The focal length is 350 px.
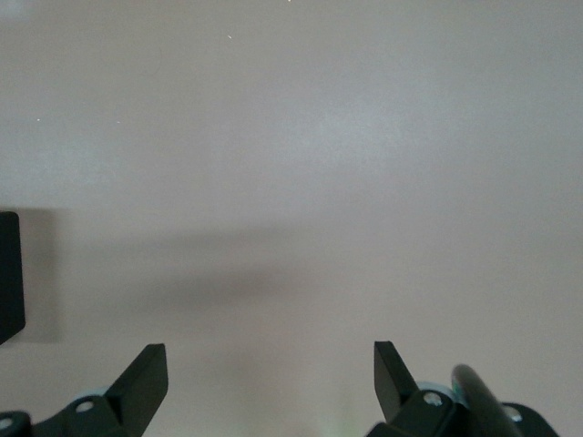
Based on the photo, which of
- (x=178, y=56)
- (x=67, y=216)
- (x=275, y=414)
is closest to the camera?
(x=178, y=56)

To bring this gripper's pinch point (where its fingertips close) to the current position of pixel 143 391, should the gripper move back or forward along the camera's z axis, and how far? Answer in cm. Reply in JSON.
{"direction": "back", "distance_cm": 3.7}

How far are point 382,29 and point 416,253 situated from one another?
385mm

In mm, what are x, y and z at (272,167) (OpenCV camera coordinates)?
(-36, -90, 612)

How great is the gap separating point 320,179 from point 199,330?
35.7 cm

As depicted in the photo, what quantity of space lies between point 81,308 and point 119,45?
47.5 cm

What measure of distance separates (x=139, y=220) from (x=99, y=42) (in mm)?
308

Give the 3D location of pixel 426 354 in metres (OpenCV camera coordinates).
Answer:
(0.248, 0.252, 0.654)

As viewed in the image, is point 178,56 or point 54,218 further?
point 54,218

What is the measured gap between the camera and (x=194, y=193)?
61.9 centimetres

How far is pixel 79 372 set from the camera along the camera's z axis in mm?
670

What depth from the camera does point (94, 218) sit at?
2.061ft

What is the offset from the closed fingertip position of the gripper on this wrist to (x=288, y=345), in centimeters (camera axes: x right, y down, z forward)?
(0.1, 17.5, 49.3)

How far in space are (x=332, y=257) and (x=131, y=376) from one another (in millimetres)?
523

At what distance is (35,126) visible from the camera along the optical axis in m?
0.607

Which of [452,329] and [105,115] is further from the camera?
[452,329]

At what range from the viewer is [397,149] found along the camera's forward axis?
1.984ft

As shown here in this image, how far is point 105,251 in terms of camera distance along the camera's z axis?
636 mm

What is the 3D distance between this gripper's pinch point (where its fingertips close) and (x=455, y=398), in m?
0.147

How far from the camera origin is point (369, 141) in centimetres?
60.3

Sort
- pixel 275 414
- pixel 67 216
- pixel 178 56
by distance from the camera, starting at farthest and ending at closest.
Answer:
pixel 275 414, pixel 67 216, pixel 178 56

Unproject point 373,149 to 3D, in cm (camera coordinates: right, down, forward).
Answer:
(13.6, -12.1, 60.5)

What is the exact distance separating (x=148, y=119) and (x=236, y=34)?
0.207 meters

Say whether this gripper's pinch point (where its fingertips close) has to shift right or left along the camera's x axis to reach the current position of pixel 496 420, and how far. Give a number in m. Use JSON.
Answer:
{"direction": "right", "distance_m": 0.065}

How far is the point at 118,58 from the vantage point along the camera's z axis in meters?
0.590

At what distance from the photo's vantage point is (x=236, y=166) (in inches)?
24.11

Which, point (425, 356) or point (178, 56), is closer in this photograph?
point (178, 56)
